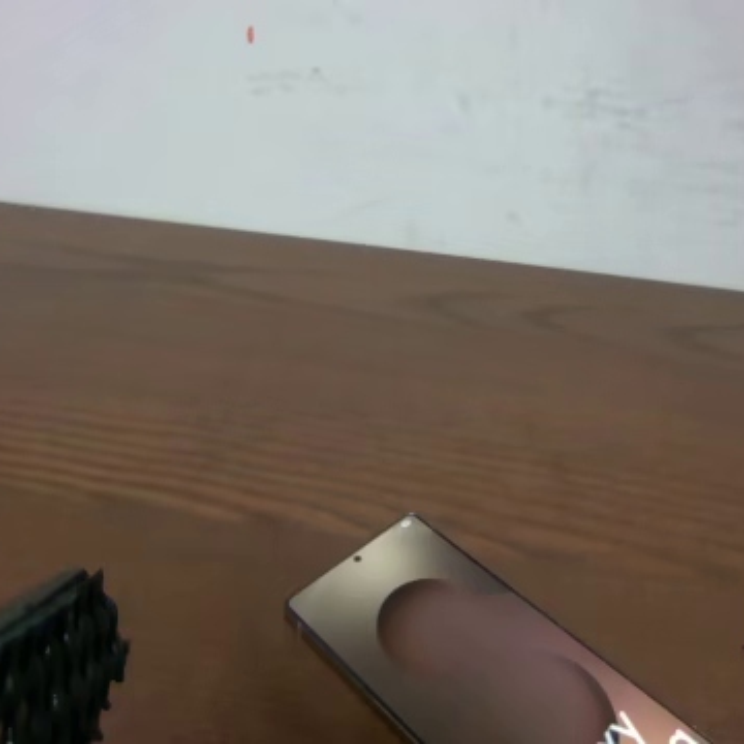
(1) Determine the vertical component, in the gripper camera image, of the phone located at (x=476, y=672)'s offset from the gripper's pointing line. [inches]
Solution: 5.6 in down.
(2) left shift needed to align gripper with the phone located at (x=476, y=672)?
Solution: No.
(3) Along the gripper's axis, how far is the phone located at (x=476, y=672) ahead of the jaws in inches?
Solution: 4.3 in.
